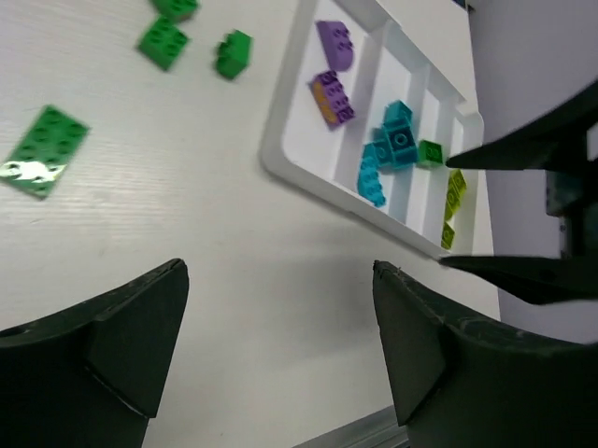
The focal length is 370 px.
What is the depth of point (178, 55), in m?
0.32
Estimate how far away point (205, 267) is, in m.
0.34
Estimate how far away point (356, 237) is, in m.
0.46
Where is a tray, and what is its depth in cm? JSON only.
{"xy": [319, 159], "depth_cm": 43.0}
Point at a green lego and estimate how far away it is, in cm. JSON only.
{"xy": [38, 161], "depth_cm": 25.9}
